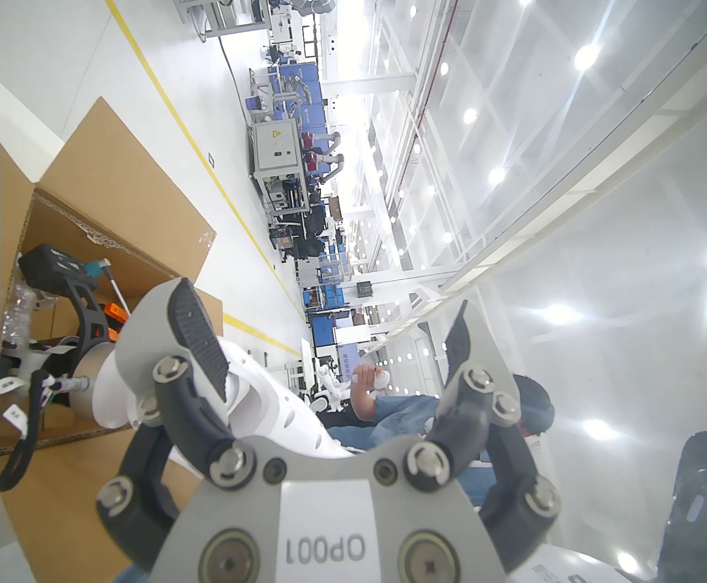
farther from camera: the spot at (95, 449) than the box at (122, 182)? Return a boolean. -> False
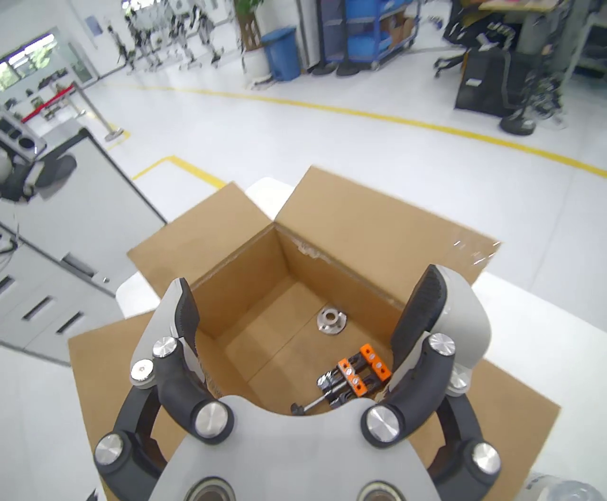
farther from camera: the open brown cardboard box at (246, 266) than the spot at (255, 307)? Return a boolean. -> False
